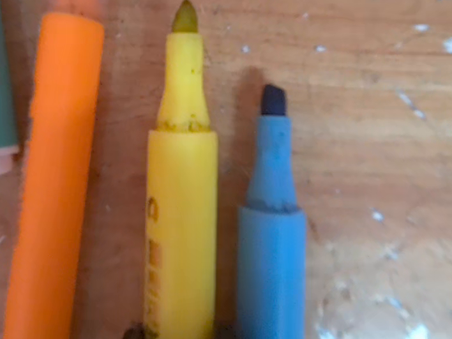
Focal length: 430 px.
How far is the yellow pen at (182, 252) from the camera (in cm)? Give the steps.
Actual span ~ 1.4 cm
Edges: (147, 251), (215, 253)
Span in pixels = sqrt((215 - 147)**2 + (253 - 251)**2) = 68 px
Distance from the camera = focal length * actual span / span in pixels = 430 * 1.4 / 68 = 8.9 cm
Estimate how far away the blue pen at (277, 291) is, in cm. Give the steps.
Actual span ~ 1.4 cm
Edges: (237, 291), (304, 292)
Span in pixels = sqrt((304 - 237)**2 + (292 - 291)**2) = 67 px
Distance from the camera = focal length * actual span / span in pixels = 430 * 1.4 / 67 = 9.0 cm
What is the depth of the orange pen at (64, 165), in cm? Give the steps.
Actual span ~ 1.4 cm
Edges: (25, 160), (88, 168)
Span in pixels = sqrt((88 - 25)**2 + (168 - 160)**2) = 64 px
Distance from the camera = focal length * actual span / span in pixels = 430 * 1.4 / 64 = 9.4 cm
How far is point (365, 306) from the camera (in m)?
0.10
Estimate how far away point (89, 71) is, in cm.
10.0
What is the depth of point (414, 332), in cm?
10.2
